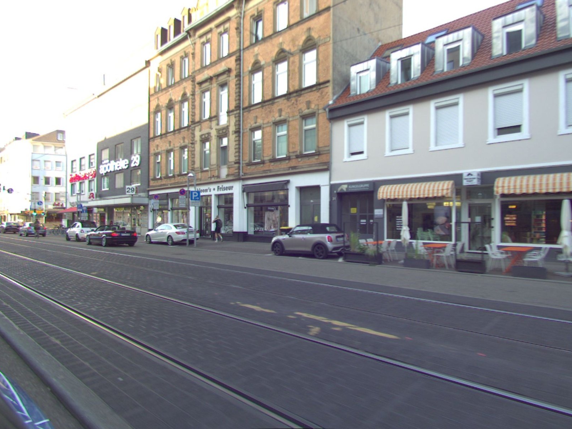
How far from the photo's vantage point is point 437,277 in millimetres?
9589

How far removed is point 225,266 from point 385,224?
9149mm

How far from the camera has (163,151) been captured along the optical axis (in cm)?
3203

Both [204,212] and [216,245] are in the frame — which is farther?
[204,212]

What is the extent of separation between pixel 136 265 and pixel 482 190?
48.4ft

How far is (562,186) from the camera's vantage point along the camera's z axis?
11994 millimetres

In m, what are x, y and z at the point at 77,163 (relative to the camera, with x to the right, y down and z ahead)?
(-27.37, -6.51, 47.74)

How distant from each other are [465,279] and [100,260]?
12.0m

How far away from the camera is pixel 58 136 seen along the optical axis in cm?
7418

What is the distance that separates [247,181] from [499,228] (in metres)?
15.2

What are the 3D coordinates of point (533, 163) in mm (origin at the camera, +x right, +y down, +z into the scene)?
(9164, -1845, 12959)

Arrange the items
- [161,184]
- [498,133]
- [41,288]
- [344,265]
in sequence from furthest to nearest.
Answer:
[161,184]
[498,133]
[344,265]
[41,288]

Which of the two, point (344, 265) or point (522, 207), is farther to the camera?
point (522, 207)

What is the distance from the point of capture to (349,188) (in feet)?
60.4

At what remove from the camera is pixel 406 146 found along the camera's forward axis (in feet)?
54.5

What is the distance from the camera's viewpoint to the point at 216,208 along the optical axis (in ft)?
87.3

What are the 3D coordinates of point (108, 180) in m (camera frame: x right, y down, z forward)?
(-19.80, -3.72, 40.38)

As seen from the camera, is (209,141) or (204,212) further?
(204,212)

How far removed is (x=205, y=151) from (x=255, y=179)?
6.36m

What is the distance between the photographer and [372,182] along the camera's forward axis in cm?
1751

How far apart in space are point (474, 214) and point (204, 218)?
780 inches

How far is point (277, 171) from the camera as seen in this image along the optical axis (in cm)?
2213

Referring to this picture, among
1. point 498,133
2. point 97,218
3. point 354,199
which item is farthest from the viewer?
point 97,218
